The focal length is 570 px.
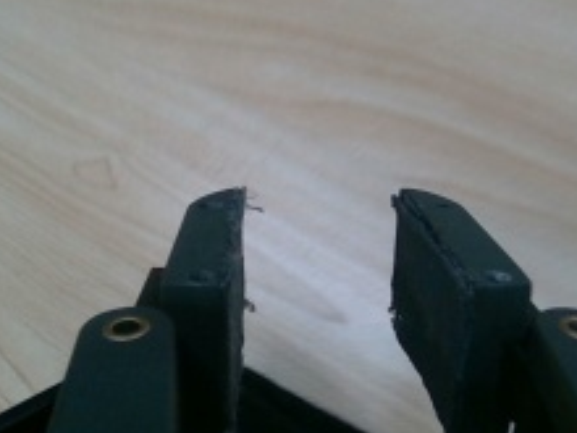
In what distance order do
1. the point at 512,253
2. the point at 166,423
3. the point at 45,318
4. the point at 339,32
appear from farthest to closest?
the point at 339,32 > the point at 45,318 > the point at 512,253 > the point at 166,423

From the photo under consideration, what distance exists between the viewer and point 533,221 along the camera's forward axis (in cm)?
16.2

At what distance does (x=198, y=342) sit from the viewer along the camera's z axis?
73 millimetres

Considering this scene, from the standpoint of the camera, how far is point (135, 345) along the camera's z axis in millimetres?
66

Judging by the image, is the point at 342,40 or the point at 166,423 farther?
the point at 342,40

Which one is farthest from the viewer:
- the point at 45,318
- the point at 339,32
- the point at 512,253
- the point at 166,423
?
the point at 339,32

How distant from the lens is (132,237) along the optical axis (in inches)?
7.40

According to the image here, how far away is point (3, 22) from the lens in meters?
0.249

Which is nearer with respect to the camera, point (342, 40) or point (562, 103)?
point (562, 103)

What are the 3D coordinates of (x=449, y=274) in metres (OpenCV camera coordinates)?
(0.021, 0.008, 0.076)

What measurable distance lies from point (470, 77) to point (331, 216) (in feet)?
0.214

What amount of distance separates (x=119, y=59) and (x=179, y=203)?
7.4 centimetres

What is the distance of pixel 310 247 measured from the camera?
0.567ft

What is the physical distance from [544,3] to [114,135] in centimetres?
15.7

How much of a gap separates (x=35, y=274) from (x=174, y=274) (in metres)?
0.136

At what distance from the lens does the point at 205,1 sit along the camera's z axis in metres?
0.226

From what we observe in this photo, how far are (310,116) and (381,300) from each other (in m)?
0.067

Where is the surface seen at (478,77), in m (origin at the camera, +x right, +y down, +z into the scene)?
(0.061, -0.045, 0.185)

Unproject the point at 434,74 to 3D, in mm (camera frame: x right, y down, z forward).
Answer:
(48, -47, 188)

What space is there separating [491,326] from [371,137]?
11.9 centimetres

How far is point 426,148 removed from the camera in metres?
0.178

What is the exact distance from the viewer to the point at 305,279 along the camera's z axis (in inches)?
6.66
